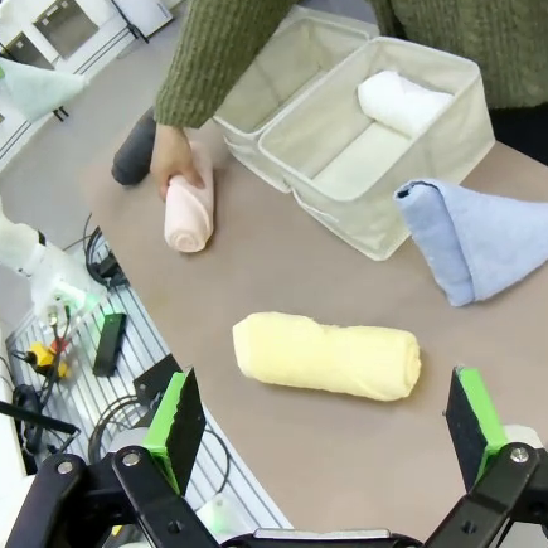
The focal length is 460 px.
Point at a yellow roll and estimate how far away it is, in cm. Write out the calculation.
Pixel: (326, 355)
Edge pixels: (321, 389), (330, 325)
Apparent size = √((330 - 321)² + (389 - 325)²) = 65 px
True size ≈ 7.7 cm
Distance from the camera = focal length · true size / apparent size = 460 · 7.7 / 65 = 54.5 cm
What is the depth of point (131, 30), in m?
3.682
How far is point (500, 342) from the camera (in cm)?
51.7
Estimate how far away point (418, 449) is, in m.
0.491
